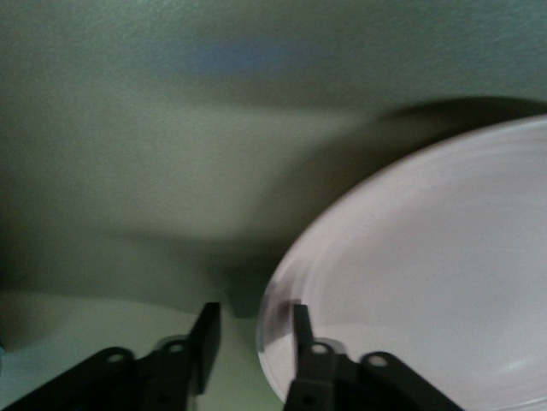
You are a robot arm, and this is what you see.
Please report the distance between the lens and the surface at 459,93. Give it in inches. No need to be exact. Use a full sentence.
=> The z-distance from the camera to the surface at 459,93 is 4 inches.
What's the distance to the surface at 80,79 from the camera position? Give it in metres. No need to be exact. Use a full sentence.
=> From the viewpoint of this photo, the surface at 80,79 is 0.12 metres away.
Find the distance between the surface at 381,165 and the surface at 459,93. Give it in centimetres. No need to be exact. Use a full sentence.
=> The surface at 381,165 and the surface at 459,93 sit about 3 centimetres from each other.
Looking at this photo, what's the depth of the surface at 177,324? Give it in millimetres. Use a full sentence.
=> The distance from the camera to the surface at 177,324 is 179 millimetres.
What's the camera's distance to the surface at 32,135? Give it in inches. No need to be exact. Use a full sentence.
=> The z-distance from the camera to the surface at 32,135 is 5 inches.
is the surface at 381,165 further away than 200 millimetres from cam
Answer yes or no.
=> No.
